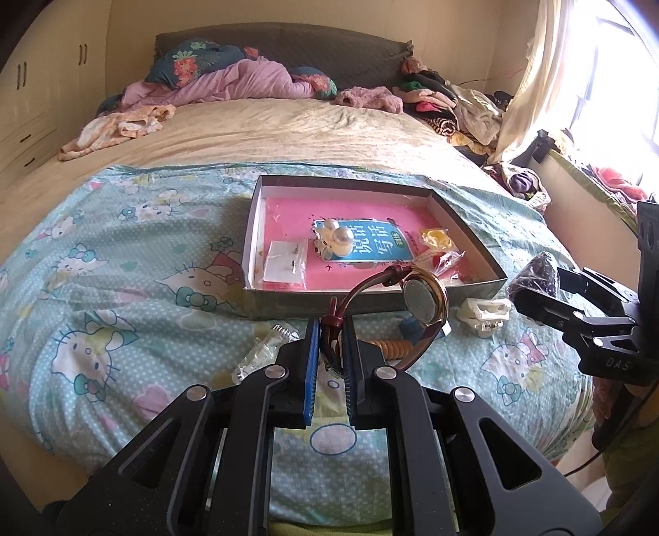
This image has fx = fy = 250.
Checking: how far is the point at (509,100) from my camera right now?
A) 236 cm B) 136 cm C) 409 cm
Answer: B
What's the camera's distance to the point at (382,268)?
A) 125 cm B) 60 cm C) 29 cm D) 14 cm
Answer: C
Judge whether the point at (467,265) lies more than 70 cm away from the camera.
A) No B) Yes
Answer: A
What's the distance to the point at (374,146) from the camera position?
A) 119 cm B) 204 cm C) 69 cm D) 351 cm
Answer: C
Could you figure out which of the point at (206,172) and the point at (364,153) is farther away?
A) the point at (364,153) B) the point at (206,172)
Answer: A
